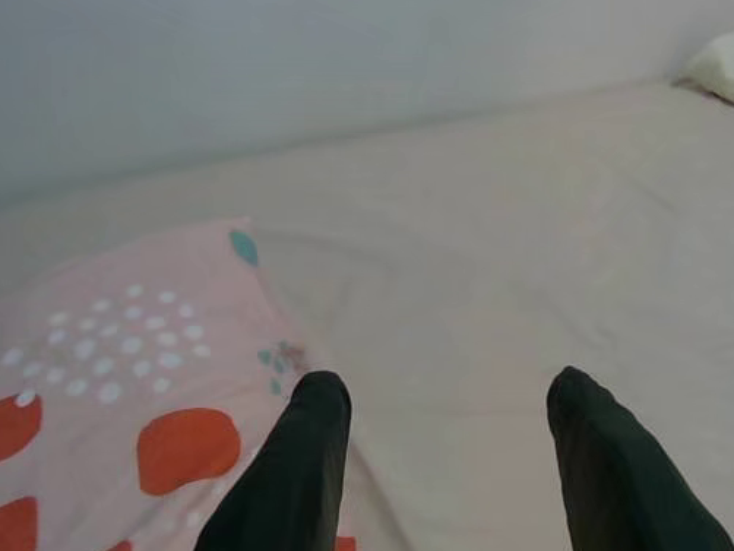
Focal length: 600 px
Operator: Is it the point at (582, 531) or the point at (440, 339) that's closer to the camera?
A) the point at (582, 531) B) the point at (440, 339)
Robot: A
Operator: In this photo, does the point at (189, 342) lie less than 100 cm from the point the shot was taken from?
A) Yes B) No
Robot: A
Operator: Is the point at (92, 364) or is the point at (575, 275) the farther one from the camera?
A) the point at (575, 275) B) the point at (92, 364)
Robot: A
